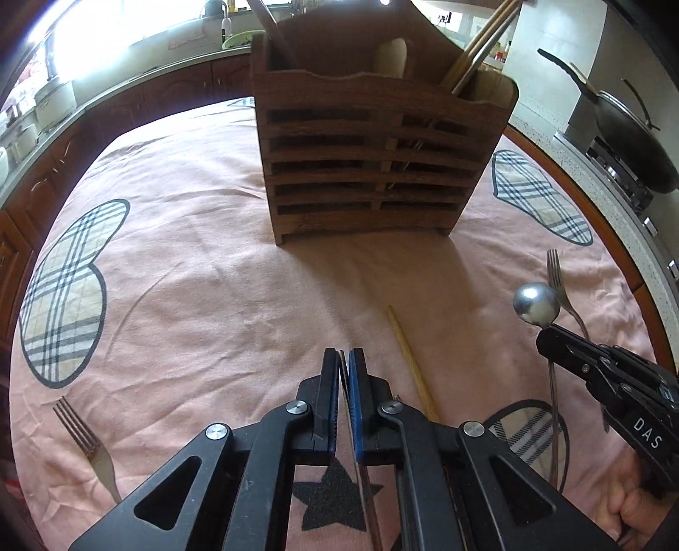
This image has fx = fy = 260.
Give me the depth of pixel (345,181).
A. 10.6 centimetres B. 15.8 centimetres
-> B. 15.8 centimetres
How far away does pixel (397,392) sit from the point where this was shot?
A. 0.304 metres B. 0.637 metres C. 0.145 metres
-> C. 0.145 metres
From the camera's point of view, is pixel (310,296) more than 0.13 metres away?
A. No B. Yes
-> B. Yes
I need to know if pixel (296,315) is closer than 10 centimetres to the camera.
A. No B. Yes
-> A. No
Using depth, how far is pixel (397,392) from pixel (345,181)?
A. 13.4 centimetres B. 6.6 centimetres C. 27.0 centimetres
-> A. 13.4 centimetres
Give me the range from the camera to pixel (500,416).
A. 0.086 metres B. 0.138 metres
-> B. 0.138 metres
